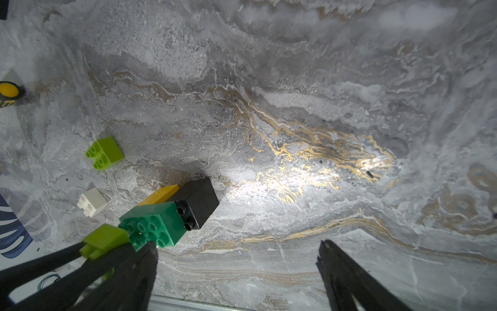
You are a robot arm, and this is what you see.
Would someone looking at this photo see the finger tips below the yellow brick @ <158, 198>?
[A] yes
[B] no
A
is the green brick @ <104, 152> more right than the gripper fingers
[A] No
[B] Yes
A
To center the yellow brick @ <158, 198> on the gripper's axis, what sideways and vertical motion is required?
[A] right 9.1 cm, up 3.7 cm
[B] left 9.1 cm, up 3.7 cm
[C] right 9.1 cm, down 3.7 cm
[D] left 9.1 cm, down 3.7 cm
D
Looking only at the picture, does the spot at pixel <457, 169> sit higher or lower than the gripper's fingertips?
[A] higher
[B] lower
A
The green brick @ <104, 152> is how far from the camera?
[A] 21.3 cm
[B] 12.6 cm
A
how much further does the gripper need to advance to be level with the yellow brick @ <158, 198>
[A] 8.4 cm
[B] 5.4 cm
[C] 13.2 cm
A
